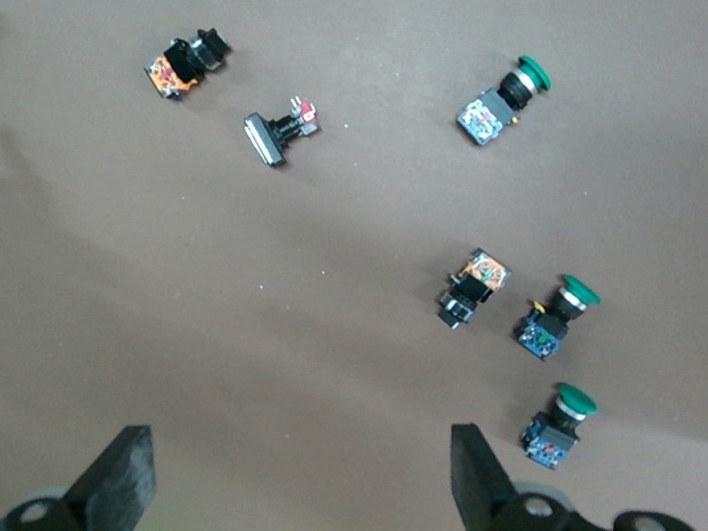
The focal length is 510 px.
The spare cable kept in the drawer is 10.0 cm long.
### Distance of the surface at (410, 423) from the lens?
around 542 millimeters

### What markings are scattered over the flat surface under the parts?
Tiny pale specks

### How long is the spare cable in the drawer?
The spare cable is 10.0 cm long.

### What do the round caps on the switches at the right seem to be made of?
They seem to be made of plastic.

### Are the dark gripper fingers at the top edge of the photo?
No, the dark gripper fingers are at the bottom edge.

